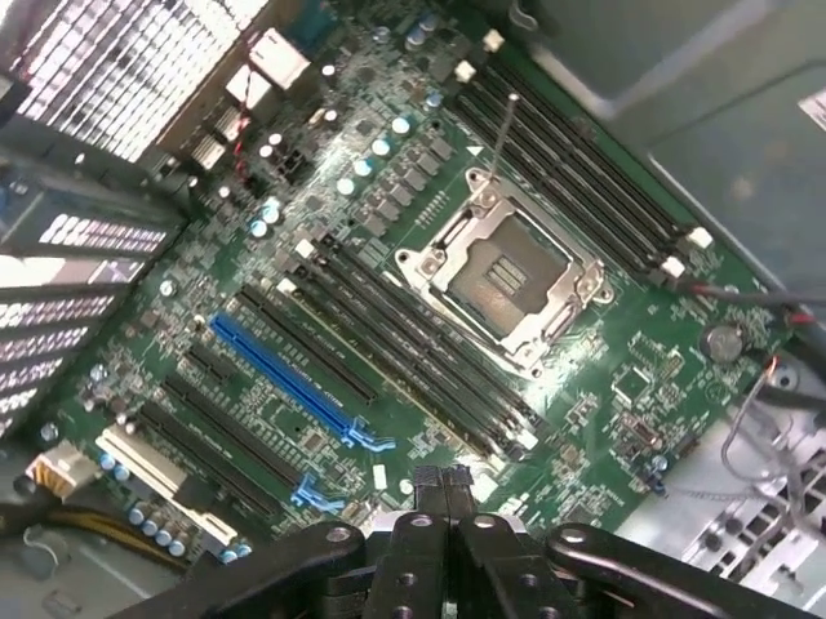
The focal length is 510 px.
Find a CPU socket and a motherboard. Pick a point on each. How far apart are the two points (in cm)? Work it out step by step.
CPU socket: pixel (503, 271), depth ≈ 26.8 cm
Motherboard: pixel (426, 270), depth ≈ 26.2 cm
Gap across the image ≈ 4.1 cm
Depth gap = 26.8 − 26.2 = 0.6 cm
Total distance = √(gap across the image² + depth gap²) = √(4.1² + 0.6²) = 4.1 cm
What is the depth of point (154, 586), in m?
0.258
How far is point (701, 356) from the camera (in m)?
0.279
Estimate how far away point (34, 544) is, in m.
0.224
